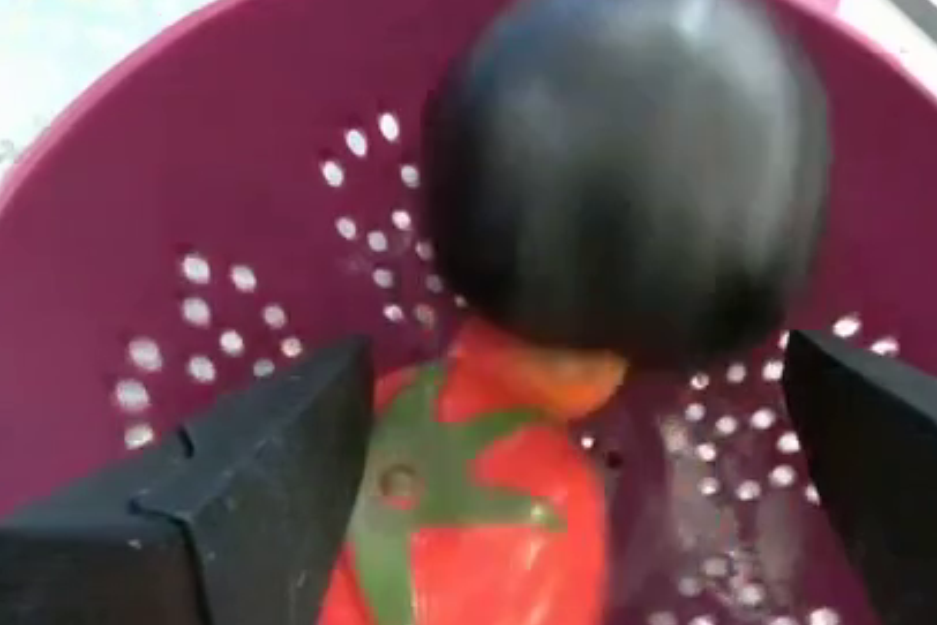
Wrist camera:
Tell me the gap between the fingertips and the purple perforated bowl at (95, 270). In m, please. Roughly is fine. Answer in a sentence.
Distance from the claw tips to the purple perforated bowl at (95, 270) is estimated at 0.07 m.
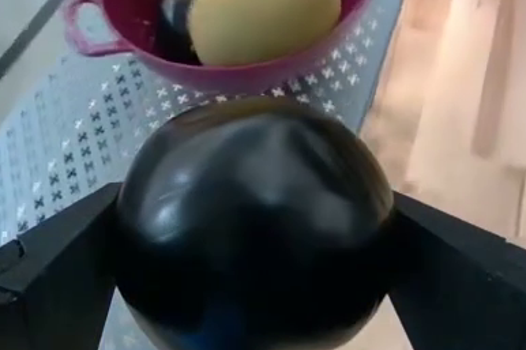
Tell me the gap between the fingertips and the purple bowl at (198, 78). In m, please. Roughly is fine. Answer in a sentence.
Distance from the claw tips to the purple bowl at (198, 78) is estimated at 0.11 m.
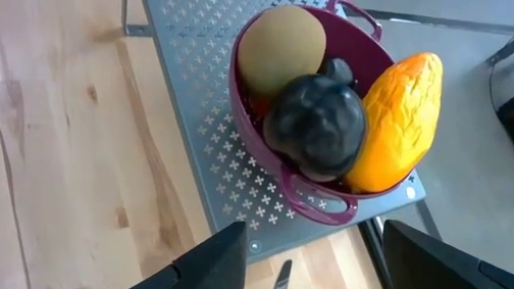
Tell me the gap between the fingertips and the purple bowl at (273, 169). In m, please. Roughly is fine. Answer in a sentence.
Distance from the claw tips to the purple bowl at (273, 169) is estimated at 0.09 m.
